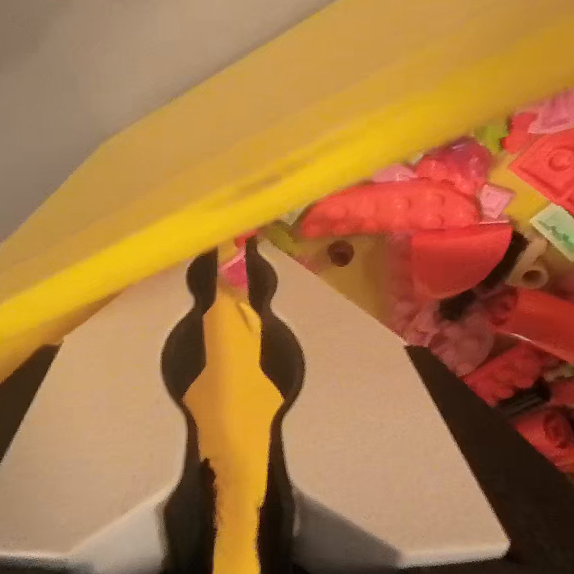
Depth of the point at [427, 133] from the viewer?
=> Roughly 0.037 m
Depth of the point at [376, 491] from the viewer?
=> Roughly 0.072 m
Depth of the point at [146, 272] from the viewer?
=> Roughly 0.047 m
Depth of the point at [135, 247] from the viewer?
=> Roughly 0.045 m
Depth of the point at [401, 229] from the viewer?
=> Roughly 0.153 m
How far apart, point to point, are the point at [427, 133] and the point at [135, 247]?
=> Roughly 0.024 m
